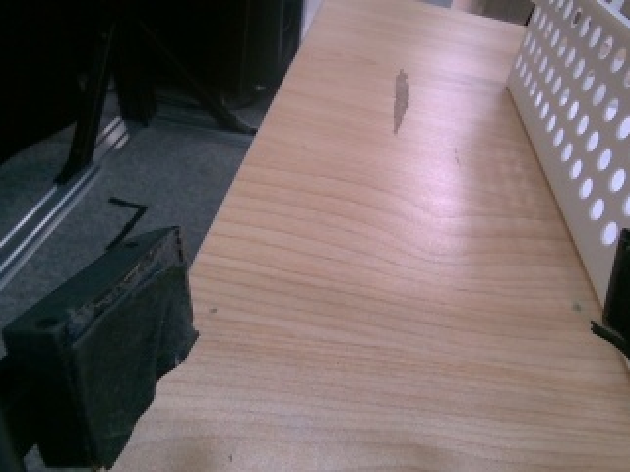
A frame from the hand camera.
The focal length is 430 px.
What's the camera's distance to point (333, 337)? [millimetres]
137
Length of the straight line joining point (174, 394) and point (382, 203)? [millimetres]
113
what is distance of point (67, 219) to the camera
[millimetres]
1022
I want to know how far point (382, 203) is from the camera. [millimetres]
188
